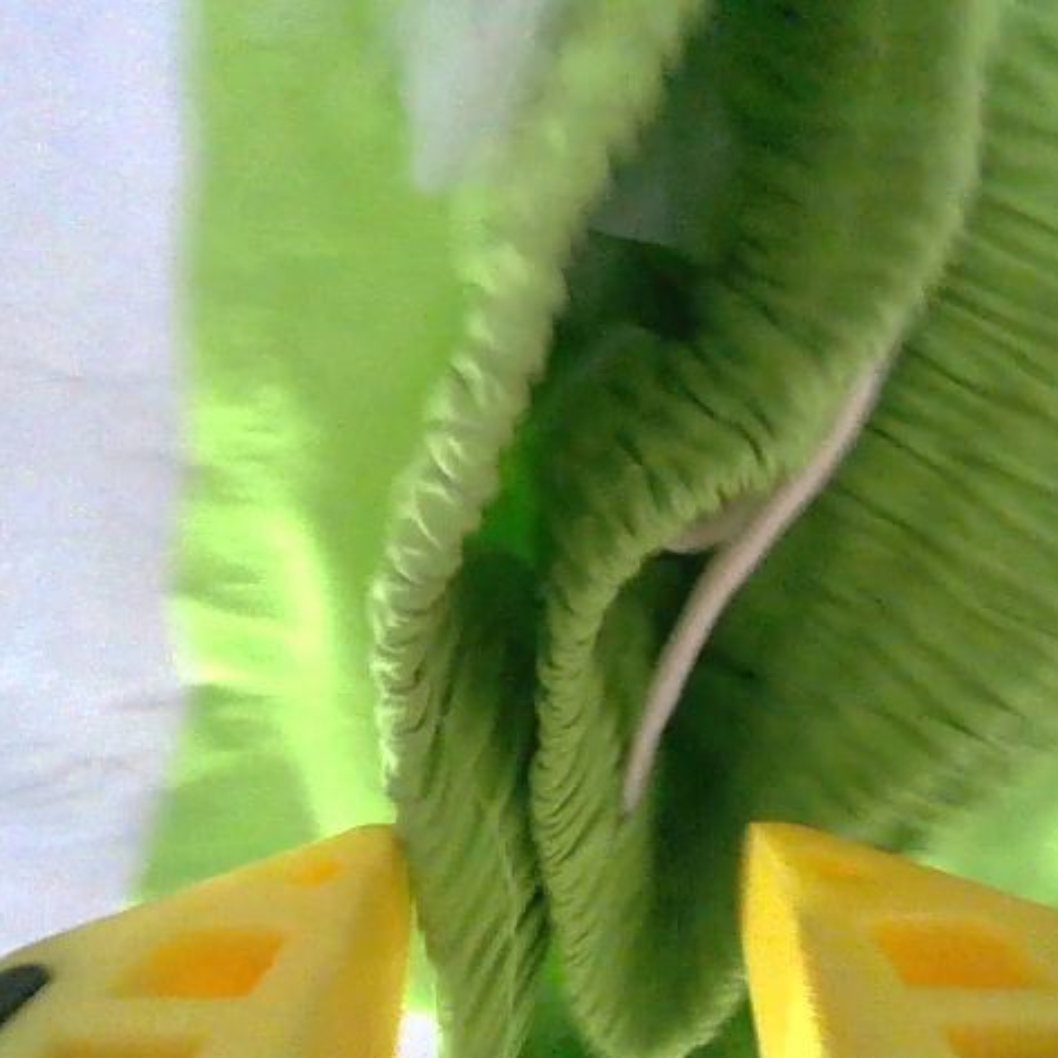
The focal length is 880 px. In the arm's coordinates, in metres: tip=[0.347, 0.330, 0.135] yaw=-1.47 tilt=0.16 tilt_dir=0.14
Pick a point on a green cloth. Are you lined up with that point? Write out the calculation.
Green cloth: at (1021, 202)
Spot straight below the gripper: (572, 540)
Error right in the picture ≈ 0.089 m
Error up in the picture ≈ 0.072 m
Picture right, in the arm's axes = (cos(yaw), sin(yaw)) = (cos(-1.47), sin(-1.47)) = (0.101, -0.995)
Picture up, in the arm's axes = (-sin(yaw), cos(yaw)) = (0.995, 0.101)
Move = error right * picture right + error up * picture up = 0.089 * (0.101, -0.995) + 0.072 * (0.995, 0.101) = (0.081, -0.081) m
Target = tip + move = (0.347, 0.330) + (0.081, -0.081) = (0.428, 0.249) m
Distance to move = sqrt(0.081^2 + (-0.081)^2) = 0.115 m
Lined up (within 0.02 m)? 0.115 >= 0.02, so no
